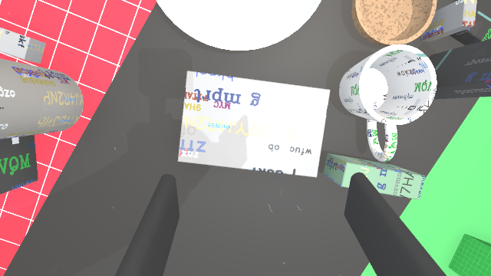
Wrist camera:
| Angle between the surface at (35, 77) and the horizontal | 90 degrees |
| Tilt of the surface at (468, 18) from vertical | 89 degrees |
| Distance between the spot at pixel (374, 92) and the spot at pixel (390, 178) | 0.100 m |
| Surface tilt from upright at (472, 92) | 0 degrees |
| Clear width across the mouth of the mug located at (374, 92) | 0.063 m |
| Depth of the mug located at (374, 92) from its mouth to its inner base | 0.061 m |
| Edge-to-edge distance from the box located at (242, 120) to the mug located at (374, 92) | 0.014 m |
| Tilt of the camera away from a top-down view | 6 degrees |
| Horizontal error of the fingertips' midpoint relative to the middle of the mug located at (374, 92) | 0.147 m |
